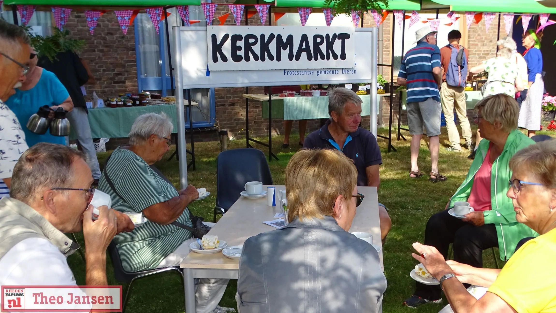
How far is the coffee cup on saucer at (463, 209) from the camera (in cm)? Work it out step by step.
Opposite edges: (453, 208), (473, 208)
Physical span: about 11.8 cm
Apparent span = 473 - 453 = 20 px
Focal length: about 500 px
Depth = focal length * physical span / apparent span = 500 * 11.8 / 20 = 295.0 cm
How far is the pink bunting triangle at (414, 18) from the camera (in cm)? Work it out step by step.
Opposite edges: (413, 10), (411, 26)
Physical span: about 26.7 cm
Apparent span = sqrt((413 - 411)^2 + (26 - 10)^2) = 16 px
Depth = focal length * physical span / apparent span = 500 * 26.7 / 16 = 834.4 cm
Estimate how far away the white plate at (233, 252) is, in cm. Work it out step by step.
Opposite edges: (221, 252), (242, 249)
Physical span: about 9.5 cm
Apparent span = sqrt((242 - 221)^2 + (252 - 249)^2) = 21 px
Depth = focal length * physical span / apparent span = 500 * 9.5 / 21 = 226.2 cm
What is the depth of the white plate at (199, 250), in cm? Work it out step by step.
Opposite edges: (189, 247), (227, 245)
Physical span: about 17.9 cm
Apparent span = sqrt((227 - 189)^2 + (247 - 245)^2) = 38 px
Depth = focal length * physical span / apparent span = 500 * 17.9 / 38 = 235.5 cm
